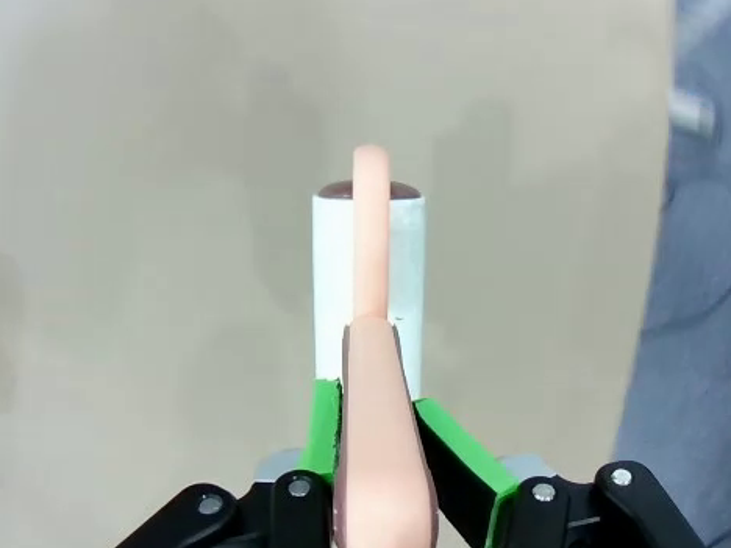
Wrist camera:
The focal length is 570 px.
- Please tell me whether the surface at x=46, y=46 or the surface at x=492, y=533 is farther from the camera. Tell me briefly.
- Looks like the surface at x=46, y=46.
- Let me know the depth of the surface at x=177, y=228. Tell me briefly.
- Somewhere near 368 millimetres.
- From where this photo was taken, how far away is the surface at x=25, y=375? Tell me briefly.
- It's about 381 millimetres away.
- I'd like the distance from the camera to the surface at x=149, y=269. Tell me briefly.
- Roughly 371 millimetres.
